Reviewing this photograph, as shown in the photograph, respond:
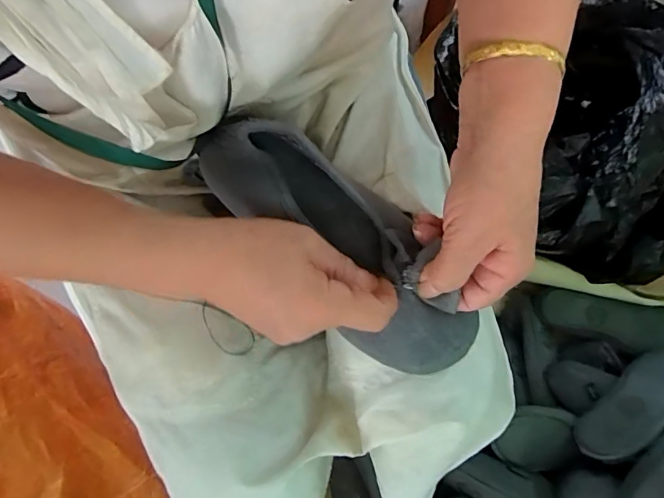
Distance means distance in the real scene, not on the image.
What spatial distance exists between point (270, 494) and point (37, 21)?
31.2 cm

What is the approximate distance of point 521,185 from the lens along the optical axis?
0.26 m

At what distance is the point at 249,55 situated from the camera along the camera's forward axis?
0.27 meters

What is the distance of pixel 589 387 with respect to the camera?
0.66 m

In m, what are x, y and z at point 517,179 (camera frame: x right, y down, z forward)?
(0.104, -0.039, 0.258)

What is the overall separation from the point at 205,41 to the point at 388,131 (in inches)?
7.05

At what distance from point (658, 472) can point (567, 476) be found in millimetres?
118

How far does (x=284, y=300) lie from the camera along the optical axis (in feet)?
0.89

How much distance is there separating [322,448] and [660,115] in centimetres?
51.7

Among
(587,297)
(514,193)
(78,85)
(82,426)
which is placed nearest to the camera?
(78,85)

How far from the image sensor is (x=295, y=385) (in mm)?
379

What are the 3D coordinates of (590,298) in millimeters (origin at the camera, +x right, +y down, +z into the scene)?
(409, 79, 719)

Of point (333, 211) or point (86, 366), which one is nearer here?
point (333, 211)

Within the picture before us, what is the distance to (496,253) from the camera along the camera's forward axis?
0.27m

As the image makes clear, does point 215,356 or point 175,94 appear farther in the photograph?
point 215,356

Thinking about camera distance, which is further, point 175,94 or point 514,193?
point 175,94

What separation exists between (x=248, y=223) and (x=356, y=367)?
6.10 inches

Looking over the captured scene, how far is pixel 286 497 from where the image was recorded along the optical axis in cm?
34.8

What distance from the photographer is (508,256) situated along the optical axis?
0.27 metres

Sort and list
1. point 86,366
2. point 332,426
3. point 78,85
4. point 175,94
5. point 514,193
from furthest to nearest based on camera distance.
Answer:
point 86,366 → point 332,426 → point 175,94 → point 514,193 → point 78,85

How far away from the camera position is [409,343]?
0.31m

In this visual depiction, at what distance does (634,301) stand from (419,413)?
0.54 meters

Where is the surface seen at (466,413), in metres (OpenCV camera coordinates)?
(0.097, 0.119, 0.334)
